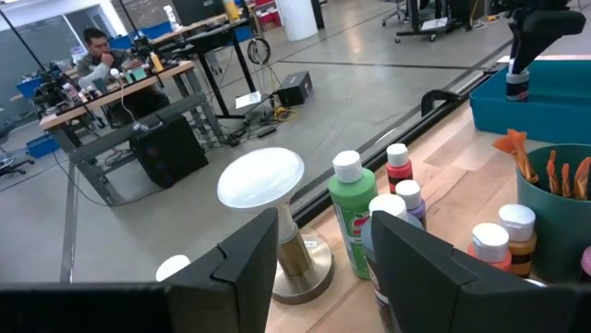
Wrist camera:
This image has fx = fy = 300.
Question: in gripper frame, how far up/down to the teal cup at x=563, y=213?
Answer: down by 6.2 centimeters

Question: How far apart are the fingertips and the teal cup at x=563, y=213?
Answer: 24.9 centimeters

